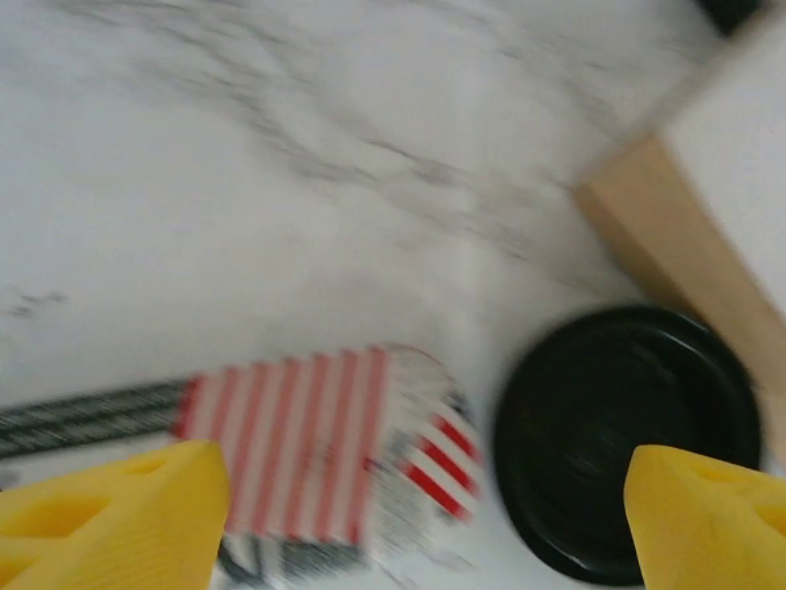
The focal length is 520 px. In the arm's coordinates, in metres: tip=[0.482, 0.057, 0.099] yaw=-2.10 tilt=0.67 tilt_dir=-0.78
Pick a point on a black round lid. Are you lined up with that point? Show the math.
Black round lid: at (630, 438)
Spot straight below the gripper: (395, 439)
Error right in the picture: about 0.080 m
Error up in the picture: about -0.003 m
Picture right, in the arm's axes = (cos(yaw), sin(yaw)) = (cos(-2.10), sin(-2.10)) = (-0.505, -0.863)
Picture up, in the arm's axes = (-sin(yaw), cos(yaw)) = (0.863, -0.505)
Move = error right * picture right + error up * picture up = 0.080 * (-0.505, -0.863) + (-0.003) * (0.863, -0.505) = (-0.043, -0.068) m
Target = tip + move = (0.482, 0.057) + (-0.043, -0.068) = (0.439, -0.011) m
Length of the move = sqrt((-0.043)^2 + (-0.068)^2) = 0.080 m
Lined up (within 0.02 m)? 0.080 >= 0.02, so no
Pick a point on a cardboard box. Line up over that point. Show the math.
Cardboard box: at (676, 245)
Spot straight below the gripper: (395, 439)
Error right in the picture: about 0.088 m
Error up in the picture: about 0.058 m
Picture right, in the arm's axes = (cos(yaw), sin(yaw)) = (cos(-2.10), sin(-2.10)) = (-0.505, -0.863)
Picture up, in the arm's axes = (-sin(yaw), cos(yaw)) = (0.863, -0.505)
Move = error right * picture right + error up * picture up = 0.088 * (-0.505, -0.863) + 0.058 * (0.863, -0.505) = (0.006, -0.105) m
Target = tip + move = (0.482, 0.057) + (0.006, -0.105) = (0.488, -0.048) m
Length of the move = sqrt(0.006^2 + (-0.105)^2) = 0.105 m
Already lined up (within 0.02 m)? 0.105 >= 0.02, so no
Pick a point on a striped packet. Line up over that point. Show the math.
Striped packet: at (305, 451)
Spot straight below the gripper: (395, 439)
Error right in the picture: about -0.024 m
Error up in the picture: about -0.002 m
Picture right, in the arm's axes = (cos(yaw), sin(yaw)) = (cos(-2.10), sin(-2.10)) = (-0.505, -0.863)
Picture up, in the arm's axes = (-sin(yaw), cos(yaw)) = (0.863, -0.505)
Move = error right * picture right + error up * picture up = -0.024 * (-0.505, -0.863) + (-0.002) * (0.863, -0.505) = (0.010, 0.022) m
Target = tip + move = (0.482, 0.057) + (0.010, 0.022) = (0.492, 0.079) m
Length of the move = sqrt(0.010^2 + 0.022^2) = 0.024 m
Already lined up (within 0.02 m)? 0.024 >= 0.02, so no
